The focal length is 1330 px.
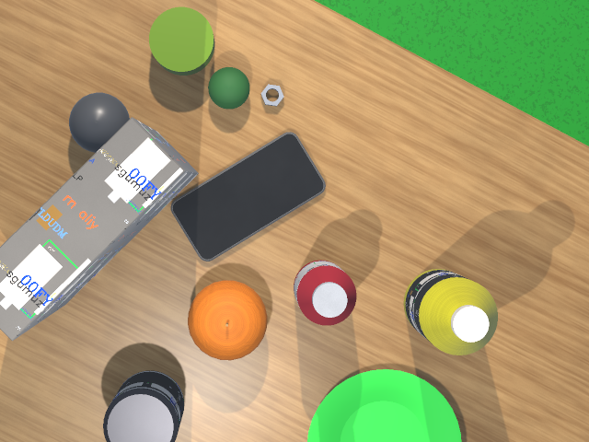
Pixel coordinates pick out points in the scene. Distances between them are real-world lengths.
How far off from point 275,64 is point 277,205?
136 millimetres

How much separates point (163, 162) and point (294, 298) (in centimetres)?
33.7

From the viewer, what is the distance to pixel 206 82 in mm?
1280

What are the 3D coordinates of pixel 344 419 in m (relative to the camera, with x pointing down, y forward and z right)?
(0.192, 1.289, 0.049)

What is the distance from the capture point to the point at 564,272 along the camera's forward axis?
1.30m

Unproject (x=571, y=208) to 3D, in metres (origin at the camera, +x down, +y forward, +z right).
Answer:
(-0.012, 1.297, 0.271)

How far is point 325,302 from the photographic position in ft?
3.77

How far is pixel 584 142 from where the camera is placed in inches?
82.37

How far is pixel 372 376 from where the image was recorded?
4.192 ft

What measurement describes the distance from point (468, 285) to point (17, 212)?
440 millimetres

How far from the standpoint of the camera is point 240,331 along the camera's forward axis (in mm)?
1221

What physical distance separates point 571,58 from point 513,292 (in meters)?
0.88

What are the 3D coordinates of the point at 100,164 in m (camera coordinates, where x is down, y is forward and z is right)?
(-0.042, 0.988, -0.144)

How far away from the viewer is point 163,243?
1283mm

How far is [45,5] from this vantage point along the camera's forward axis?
4.175ft

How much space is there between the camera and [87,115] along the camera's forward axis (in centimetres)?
122.2

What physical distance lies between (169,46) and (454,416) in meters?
0.44

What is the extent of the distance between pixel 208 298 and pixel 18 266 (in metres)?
0.27
